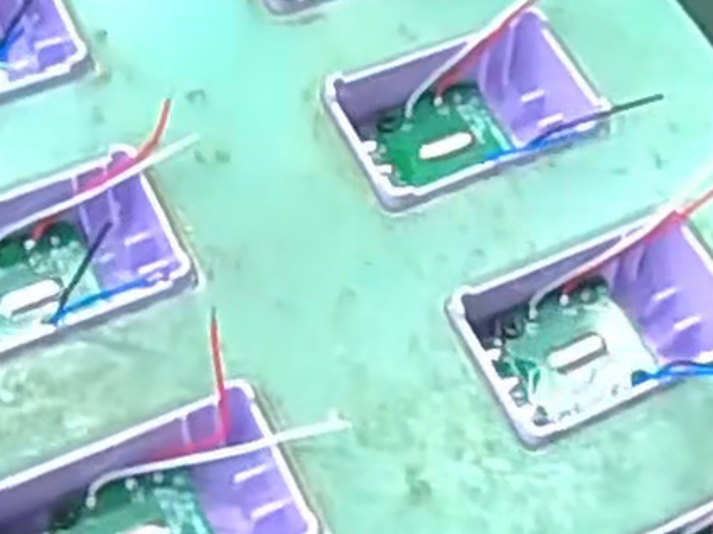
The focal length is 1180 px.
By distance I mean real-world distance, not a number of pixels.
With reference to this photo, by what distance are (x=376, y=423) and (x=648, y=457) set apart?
0.096ft

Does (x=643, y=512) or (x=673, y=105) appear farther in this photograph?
(x=673, y=105)

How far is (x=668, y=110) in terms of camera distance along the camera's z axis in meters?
0.15

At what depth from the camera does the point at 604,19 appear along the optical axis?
15.6cm

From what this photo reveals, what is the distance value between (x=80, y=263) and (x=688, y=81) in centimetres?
7.9

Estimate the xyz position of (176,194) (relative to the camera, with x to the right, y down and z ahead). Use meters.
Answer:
(-0.021, -0.008, 0.136)

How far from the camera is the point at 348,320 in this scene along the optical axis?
0.429 feet

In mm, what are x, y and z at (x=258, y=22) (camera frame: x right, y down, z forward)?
(-12, -31, 150)

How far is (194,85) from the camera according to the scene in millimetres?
143

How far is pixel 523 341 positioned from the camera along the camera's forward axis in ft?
0.46

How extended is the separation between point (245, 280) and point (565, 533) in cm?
4.4

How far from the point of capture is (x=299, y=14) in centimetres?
15.1

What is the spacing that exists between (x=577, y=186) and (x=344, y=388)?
1.54 inches

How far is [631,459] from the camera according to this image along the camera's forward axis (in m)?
0.13

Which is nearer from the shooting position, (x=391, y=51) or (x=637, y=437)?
(x=637, y=437)

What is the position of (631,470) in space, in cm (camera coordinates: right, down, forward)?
(2.9, 2.2, 12.6)

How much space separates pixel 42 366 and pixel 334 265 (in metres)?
0.03

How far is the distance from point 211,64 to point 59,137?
0.02 metres

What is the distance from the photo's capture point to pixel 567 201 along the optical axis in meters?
0.14

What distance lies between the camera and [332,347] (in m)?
0.13

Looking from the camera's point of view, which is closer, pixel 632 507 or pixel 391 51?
pixel 632 507
